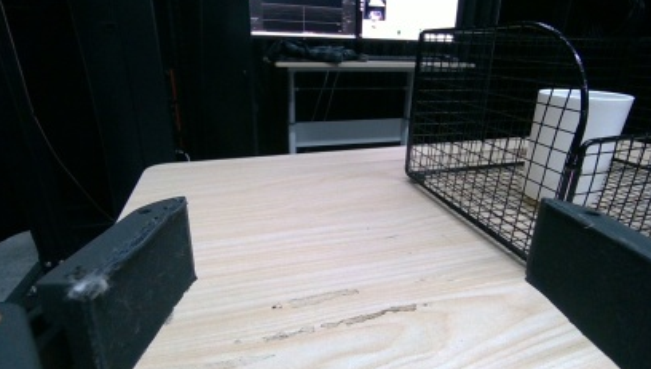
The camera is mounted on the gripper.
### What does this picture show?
A robot gripper's two dark jaws reach over a light wood tabletop, with a black wire basket holding a white cup on the right and a screen in the background.

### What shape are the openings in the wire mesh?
Small squares or rectangles

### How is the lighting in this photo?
The tabletop is well lit, while much of the background is very dark.

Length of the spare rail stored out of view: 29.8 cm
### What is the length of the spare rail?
29.8 cm

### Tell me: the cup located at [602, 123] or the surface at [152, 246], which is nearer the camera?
Between the surface at [152, 246] and the cup located at [602, 123], the nearer to the camera turns out to be the surface at [152, 246].

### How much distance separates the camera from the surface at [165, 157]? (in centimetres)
The depth at the surface at [165, 157] is 128.9 centimetres.

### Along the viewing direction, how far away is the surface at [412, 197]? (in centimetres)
Along the camera's viewing axis, the surface at [412, 197] is 37.3 centimetres out.

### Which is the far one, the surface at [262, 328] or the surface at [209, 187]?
Of the surface at [262, 328] and the surface at [209, 187], the one sitting further away is the surface at [209, 187].

